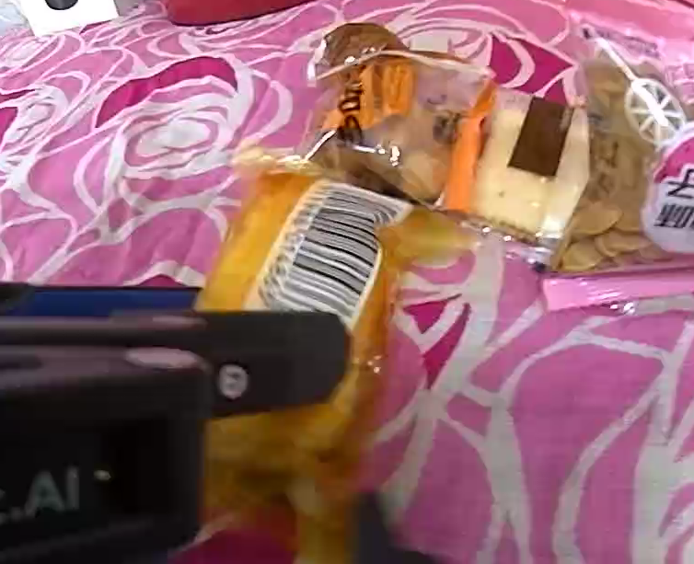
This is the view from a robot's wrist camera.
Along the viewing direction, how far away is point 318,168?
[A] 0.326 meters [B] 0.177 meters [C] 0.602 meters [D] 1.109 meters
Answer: [B] 0.177 meters
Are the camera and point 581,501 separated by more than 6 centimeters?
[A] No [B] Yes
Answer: [B] Yes
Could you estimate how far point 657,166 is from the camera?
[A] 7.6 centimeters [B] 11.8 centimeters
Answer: [B] 11.8 centimeters
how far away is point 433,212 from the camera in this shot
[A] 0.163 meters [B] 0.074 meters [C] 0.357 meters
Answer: [A] 0.163 meters
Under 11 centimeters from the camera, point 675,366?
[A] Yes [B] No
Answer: [B] No
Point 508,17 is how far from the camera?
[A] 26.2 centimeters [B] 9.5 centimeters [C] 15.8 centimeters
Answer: [A] 26.2 centimeters
